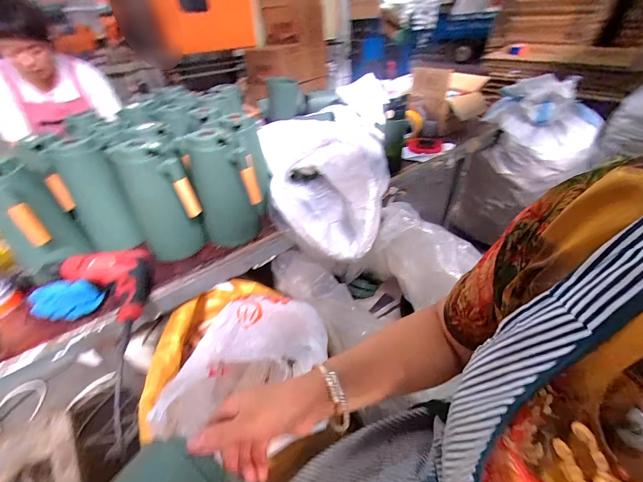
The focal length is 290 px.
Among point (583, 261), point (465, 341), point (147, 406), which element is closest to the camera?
point (583, 261)

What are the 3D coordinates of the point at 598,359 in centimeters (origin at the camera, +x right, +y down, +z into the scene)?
(16.9, 7.2, 17.5)

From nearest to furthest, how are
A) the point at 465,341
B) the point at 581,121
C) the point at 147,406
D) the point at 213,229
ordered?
the point at 465,341
the point at 147,406
the point at 213,229
the point at 581,121

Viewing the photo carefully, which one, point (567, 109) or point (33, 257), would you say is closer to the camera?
point (33, 257)

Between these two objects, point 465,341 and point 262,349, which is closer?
point 465,341

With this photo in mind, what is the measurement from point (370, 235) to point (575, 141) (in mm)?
1029

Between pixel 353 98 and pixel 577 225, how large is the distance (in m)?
1.253

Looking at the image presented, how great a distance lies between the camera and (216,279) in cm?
67.2

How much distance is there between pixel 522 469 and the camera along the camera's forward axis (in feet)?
0.613

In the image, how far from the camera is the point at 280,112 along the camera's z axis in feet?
4.742

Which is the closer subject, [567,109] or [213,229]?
[213,229]

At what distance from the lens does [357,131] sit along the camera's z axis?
140.5cm

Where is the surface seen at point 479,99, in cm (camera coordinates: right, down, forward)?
(66.2, -59.6, 120.7)

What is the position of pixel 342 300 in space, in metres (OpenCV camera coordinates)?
(0.053, 0.148, 0.716)

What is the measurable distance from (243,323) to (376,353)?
1.131 feet

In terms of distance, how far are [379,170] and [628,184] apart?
0.735m

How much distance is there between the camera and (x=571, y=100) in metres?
1.122

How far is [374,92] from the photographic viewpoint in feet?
4.321

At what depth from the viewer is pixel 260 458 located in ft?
0.986

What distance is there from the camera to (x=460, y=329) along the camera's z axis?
0.325 metres

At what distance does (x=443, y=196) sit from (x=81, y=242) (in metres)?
1.991

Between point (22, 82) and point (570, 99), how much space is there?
7.344ft

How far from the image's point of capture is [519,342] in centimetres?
21.7
